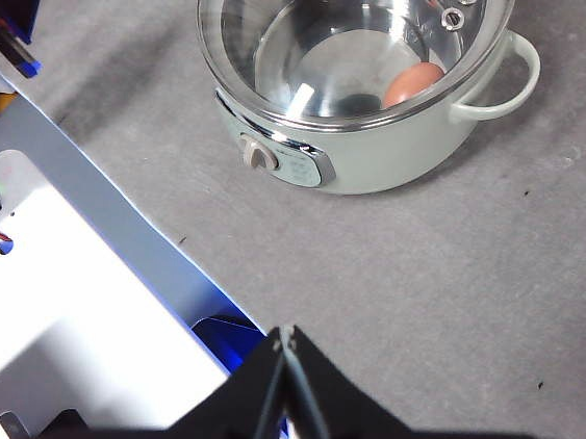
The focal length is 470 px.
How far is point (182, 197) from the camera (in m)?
0.486
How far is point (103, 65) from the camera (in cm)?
55.0
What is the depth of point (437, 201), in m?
0.435
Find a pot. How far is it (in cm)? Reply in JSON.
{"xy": [361, 147], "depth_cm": 34.0}
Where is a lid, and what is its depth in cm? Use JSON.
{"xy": [355, 42], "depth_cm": 46.1}
